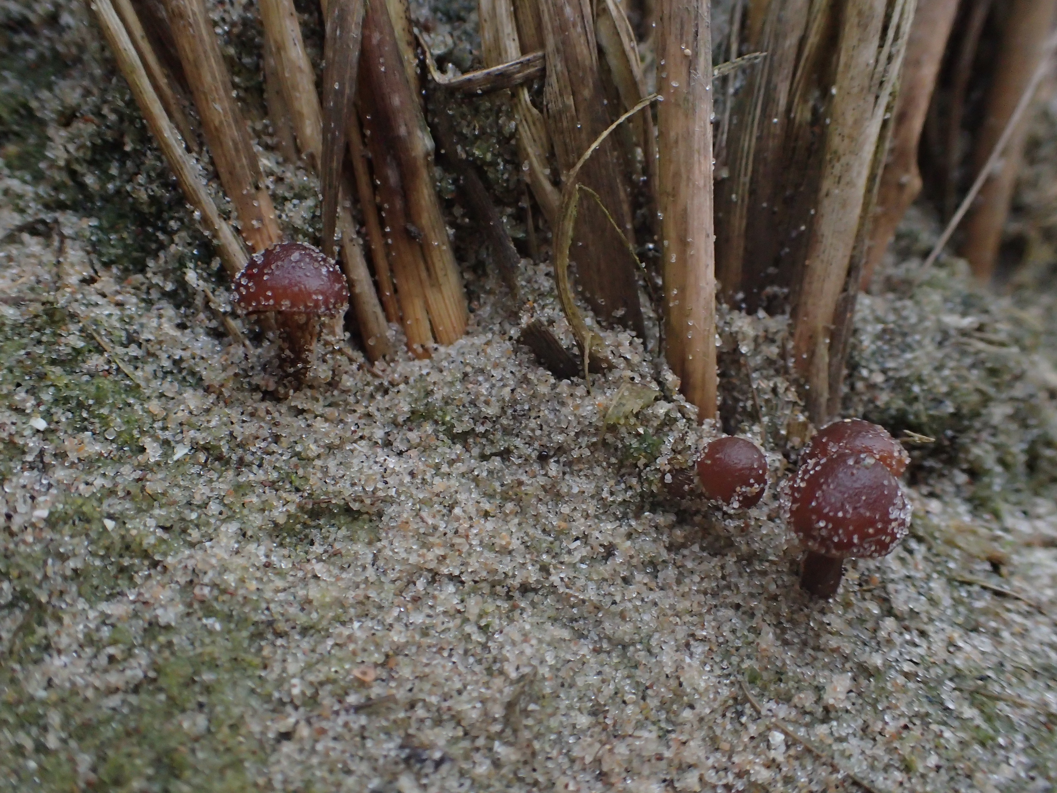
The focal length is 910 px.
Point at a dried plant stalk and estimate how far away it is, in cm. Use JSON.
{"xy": [397, 230], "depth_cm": 11.1}
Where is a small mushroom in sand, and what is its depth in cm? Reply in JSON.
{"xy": [845, 515], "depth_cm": 9.3}
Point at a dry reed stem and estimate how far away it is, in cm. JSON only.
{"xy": [564, 244], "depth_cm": 10.6}
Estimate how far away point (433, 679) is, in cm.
8.9
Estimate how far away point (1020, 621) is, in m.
0.11
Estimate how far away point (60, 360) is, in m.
0.10
